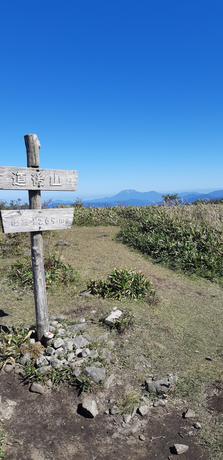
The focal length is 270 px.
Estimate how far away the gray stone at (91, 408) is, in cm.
308.0
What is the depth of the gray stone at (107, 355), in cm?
398.6
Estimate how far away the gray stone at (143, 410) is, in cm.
314.8
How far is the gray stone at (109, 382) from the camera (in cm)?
354.5
